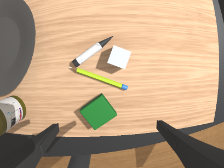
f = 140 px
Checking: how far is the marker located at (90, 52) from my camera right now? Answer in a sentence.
The distance from the camera to the marker located at (90, 52) is 249 millimetres.
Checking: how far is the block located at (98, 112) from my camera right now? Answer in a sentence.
The distance from the camera to the block located at (98, 112) is 256 millimetres.
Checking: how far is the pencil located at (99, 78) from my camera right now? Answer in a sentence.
The distance from the camera to the pencil located at (99, 78) is 263 millimetres.
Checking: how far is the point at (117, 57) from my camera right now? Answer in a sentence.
The distance from the camera to the point at (117, 57) is 235 millimetres.
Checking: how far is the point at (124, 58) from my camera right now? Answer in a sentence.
The distance from the camera to the point at (124, 58) is 236 millimetres.
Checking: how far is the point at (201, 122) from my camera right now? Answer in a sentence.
The distance from the camera to the point at (201, 122) is 298 millimetres.
